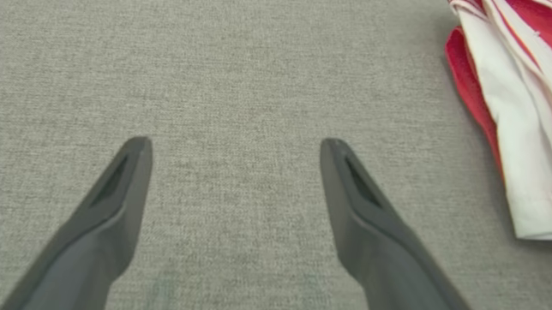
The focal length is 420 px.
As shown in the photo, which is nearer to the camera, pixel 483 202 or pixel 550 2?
pixel 483 202

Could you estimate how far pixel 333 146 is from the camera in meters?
0.103

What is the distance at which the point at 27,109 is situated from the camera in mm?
167

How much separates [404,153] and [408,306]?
0.122m

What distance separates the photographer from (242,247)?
0.486 feet

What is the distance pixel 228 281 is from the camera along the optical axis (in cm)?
14.0

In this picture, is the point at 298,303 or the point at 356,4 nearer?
the point at 298,303

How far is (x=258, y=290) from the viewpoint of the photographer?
14.1cm

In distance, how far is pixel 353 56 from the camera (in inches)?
8.87

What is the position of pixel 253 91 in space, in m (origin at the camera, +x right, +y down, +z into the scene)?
(-0.010, -0.031, 0.196)

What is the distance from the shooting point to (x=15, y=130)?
160 millimetres

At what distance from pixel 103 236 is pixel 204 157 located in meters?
0.094

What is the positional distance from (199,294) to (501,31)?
184 millimetres

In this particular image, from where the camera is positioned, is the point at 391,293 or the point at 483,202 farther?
the point at 483,202

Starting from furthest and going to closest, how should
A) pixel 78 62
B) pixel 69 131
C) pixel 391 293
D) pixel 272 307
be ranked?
pixel 78 62 > pixel 69 131 > pixel 272 307 > pixel 391 293

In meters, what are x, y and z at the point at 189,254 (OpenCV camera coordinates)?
(-0.029, 0.034, 0.143)

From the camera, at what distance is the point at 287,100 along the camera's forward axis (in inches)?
7.69

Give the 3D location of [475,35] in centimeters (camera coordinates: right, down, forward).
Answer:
(9.9, -6.0, 21.4)

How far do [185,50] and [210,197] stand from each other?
0.090 metres

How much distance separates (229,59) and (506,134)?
0.128m

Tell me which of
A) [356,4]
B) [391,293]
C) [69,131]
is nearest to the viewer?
[391,293]

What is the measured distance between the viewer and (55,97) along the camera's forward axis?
174 millimetres

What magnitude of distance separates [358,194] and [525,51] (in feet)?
0.509
